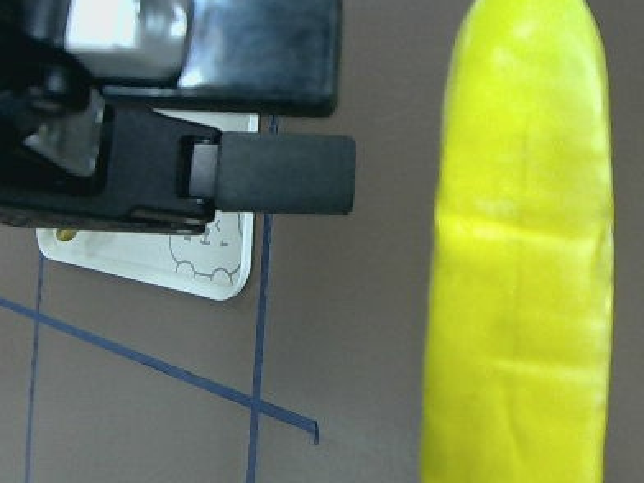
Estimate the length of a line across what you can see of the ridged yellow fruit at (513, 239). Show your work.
Real size ≈ 2.9 cm
Endpoints: (435, 234), (612, 246)
Size in pixels = √((612 - 435)² + (246 - 234)²) = 177 px
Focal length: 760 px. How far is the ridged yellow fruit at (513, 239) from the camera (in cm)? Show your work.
Depth = focal length × real size / size in pixels = 760 × 2.9 / 177 = 12.5 cm
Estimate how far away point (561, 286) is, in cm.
12.1
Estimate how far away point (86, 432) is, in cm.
78.1
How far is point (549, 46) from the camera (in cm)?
12.8
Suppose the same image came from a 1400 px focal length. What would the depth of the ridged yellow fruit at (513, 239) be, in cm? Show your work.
Depth = focal length × real size / size in pixels = 1400 × 2.9 / 177 = 22.9 cm
